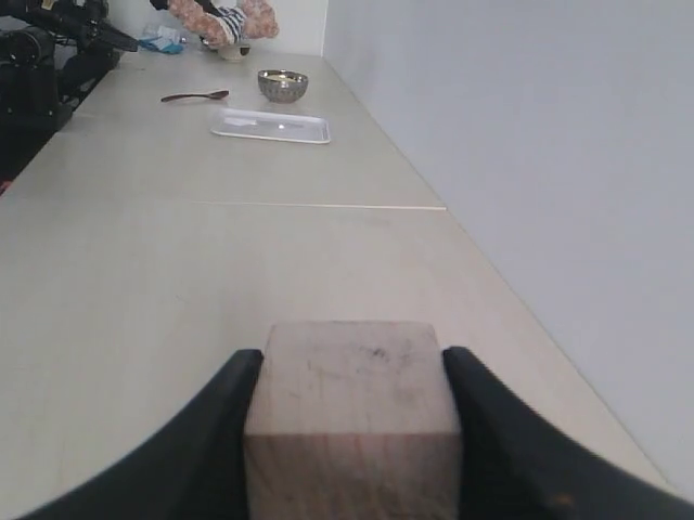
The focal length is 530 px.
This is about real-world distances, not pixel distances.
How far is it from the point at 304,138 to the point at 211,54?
86.3 cm

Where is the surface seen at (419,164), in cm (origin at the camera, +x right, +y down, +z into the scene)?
(14.6, -14.8, 106.0)

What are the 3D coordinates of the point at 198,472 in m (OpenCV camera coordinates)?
(-0.019, 0.031, 0.070)

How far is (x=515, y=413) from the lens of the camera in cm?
8.4

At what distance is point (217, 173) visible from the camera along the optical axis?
0.961 m

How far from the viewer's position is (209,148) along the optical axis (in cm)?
106.4

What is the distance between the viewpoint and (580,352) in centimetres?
59.1

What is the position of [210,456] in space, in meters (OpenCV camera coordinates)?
(-0.019, 0.030, 0.075)

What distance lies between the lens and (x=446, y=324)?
0.641 meters

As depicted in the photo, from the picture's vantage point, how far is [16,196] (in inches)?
31.70

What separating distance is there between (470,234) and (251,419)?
2.569 ft

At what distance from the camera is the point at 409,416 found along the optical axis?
8.8 cm

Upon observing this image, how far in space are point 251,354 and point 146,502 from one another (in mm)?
49

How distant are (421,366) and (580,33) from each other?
0.600 metres

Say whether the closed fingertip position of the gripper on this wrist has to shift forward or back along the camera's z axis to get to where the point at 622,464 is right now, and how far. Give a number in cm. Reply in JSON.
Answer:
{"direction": "forward", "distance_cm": 36.9}

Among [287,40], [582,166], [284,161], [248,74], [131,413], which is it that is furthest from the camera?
[287,40]

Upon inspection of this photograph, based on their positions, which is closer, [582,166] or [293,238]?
[582,166]

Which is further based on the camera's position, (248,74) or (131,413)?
(248,74)

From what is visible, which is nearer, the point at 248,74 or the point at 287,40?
the point at 248,74

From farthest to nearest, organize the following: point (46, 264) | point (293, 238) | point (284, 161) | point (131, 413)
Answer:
1. point (284, 161)
2. point (293, 238)
3. point (46, 264)
4. point (131, 413)

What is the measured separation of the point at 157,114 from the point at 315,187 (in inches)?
19.52

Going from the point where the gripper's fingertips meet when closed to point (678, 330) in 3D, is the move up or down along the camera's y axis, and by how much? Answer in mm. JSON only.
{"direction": "down", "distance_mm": 46}

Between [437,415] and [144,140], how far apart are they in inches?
42.70

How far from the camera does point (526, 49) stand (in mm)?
694

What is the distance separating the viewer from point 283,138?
1.162 m

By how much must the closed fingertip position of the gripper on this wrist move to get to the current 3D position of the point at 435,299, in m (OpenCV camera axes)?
(0.114, 0.044, 0.564)

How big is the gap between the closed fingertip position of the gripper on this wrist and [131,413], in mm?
421
